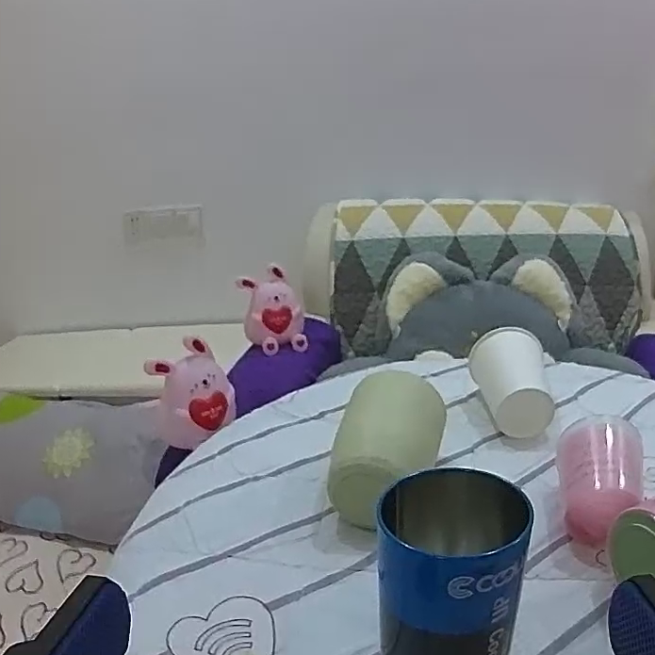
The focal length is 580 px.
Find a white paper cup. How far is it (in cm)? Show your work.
Pixel: (506, 365)
Endpoints: (479, 390), (544, 377)
Span in pixels = √((544 − 479)² + (390 − 377)²) = 66 px
Real span ≈ 5.7 cm
Distance = focal length × real span ÷ span in pixels = 580 × 5.7 ÷ 66 = 50.1 cm
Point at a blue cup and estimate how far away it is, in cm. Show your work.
Pixel: (453, 531)
Endpoints: (379, 592), (520, 592)
Span in pixels = 520 − 379 = 141 px
Real span ≈ 5.9 cm
Distance = focal length × real span ÷ span in pixels = 580 × 5.9 ÷ 141 = 24.3 cm
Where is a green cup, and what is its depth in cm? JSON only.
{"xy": [390, 428], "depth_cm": 39.5}
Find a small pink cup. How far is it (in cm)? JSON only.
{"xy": [600, 453], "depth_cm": 35.7}
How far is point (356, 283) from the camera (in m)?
1.197
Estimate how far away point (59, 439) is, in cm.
109.4
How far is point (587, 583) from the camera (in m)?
0.330
